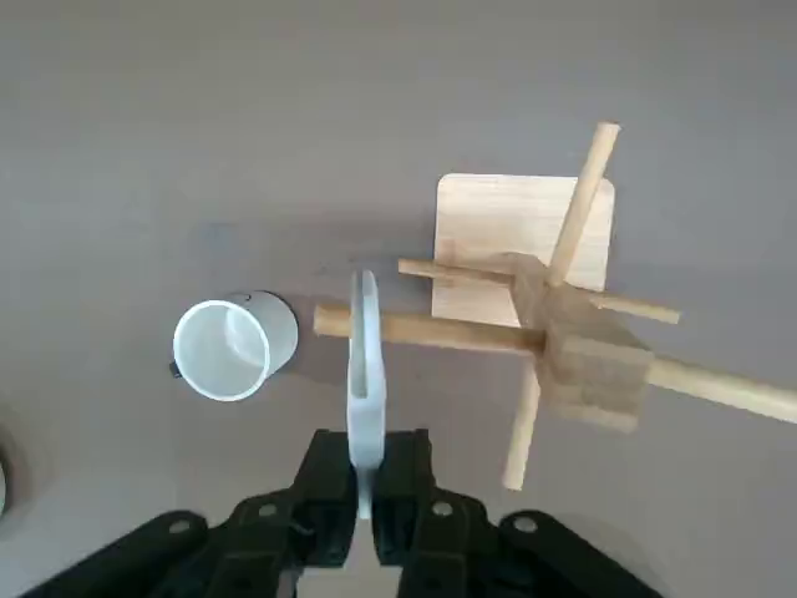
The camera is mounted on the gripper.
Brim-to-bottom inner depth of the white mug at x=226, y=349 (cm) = 8.1 centimeters
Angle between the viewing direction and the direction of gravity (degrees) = 14 deg
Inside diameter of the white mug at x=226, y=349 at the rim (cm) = 8.8 centimeters
